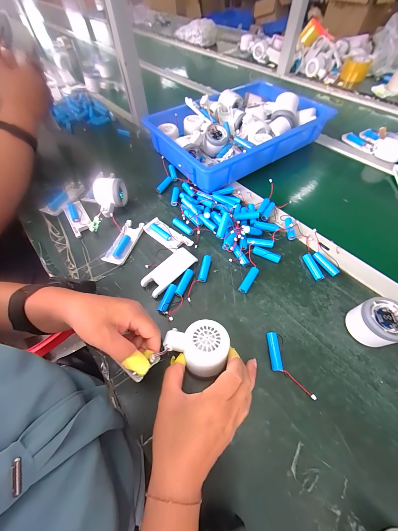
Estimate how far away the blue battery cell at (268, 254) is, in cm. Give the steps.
Edge pixels: (252, 249), (280, 260)
Actual span ≈ 5.7 cm
Span in pixels = sqrt((280 - 252)^2 + (260 - 249)^2) = 30 px
Focal length ≈ 210 px
Distance = focal length * actual span / span in pixels = 210 * 5.7 / 30 = 39.9 cm
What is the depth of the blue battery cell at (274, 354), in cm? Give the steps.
Edge pixels: (271, 331), (278, 371)
Actual span ≈ 5.8 cm
Span in pixels = sqrt((278 - 271)^2 + (371 - 331)^2) = 41 px
Distance = focal length * actual span / span in pixels = 210 * 5.8 / 41 = 29.7 cm
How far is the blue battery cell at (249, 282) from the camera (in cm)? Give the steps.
Edge pixels: (256, 267), (241, 293)
Actual span ≈ 5.2 cm
Span in pixels = sqrt((256 - 241)^2 + (293 - 267)^2) = 30 px
Distance = focal length * actual span / span in pixels = 210 * 5.2 / 30 = 36.4 cm
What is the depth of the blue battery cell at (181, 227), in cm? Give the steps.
Edge pixels: (172, 219), (193, 234)
Actual span ≈ 5.3 cm
Span in pixels = sqrt((193 - 172)^2 + (234 - 219)^2) = 26 px
Distance = focal length * actual span / span in pixels = 210 * 5.3 / 26 = 42.8 cm
